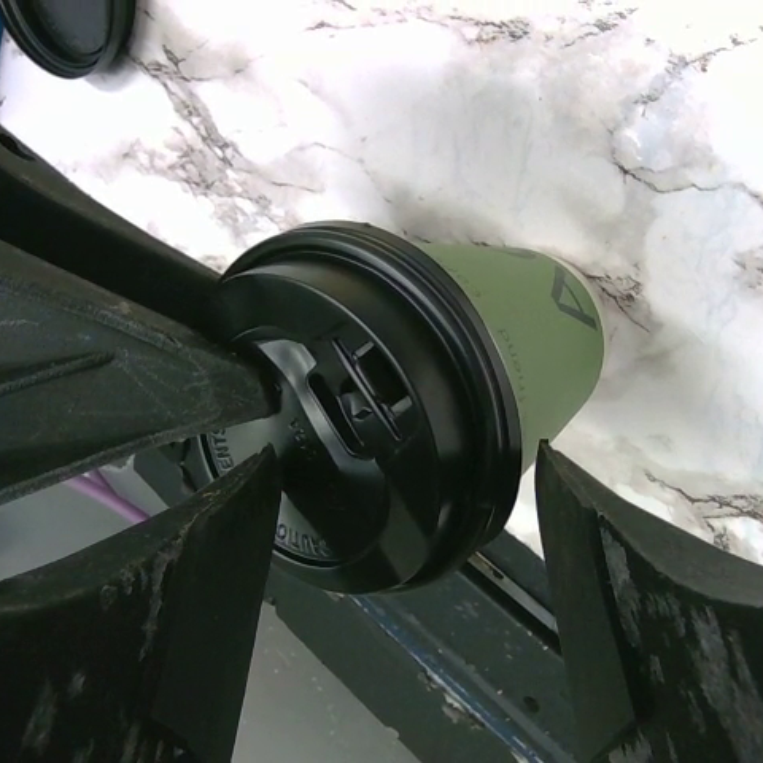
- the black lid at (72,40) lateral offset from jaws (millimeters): 185 to the left
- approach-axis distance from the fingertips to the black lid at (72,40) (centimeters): 27.5
